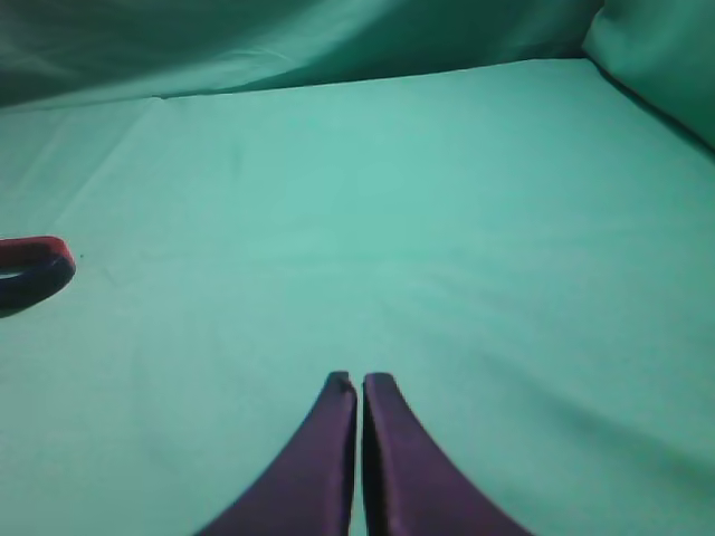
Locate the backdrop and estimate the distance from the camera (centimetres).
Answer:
(659, 55), 52.2 centimeters
